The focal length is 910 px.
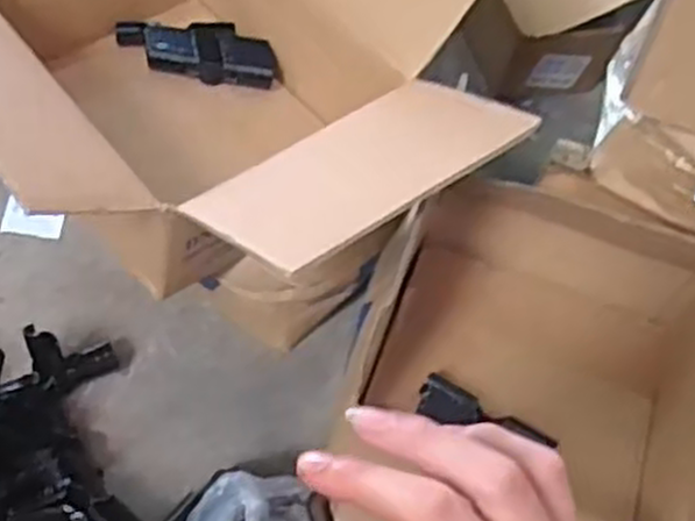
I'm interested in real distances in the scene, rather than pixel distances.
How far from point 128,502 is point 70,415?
10.5 centimetres

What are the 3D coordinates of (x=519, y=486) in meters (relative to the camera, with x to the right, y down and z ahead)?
(0.055, 0.075, 0.304)

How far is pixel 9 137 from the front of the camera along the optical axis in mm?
628

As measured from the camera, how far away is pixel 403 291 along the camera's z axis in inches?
37.43

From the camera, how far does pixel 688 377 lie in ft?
2.963

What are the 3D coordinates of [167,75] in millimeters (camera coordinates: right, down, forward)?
(-189, -191, 944)

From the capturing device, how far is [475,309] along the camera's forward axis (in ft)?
3.148

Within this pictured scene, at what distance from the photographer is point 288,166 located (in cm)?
76.3

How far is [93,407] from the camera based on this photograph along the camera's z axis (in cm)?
85.0

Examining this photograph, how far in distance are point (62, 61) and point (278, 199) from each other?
0.363 m

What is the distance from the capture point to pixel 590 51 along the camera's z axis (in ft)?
3.951

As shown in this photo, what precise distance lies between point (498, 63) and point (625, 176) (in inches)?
14.50

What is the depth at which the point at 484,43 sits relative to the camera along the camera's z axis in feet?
4.066

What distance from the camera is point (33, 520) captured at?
0.693 meters

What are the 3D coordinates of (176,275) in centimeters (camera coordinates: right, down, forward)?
(-15.1, 1.3, 78.5)

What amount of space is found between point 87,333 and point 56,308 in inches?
1.82

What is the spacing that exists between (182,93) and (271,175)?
23.8 cm
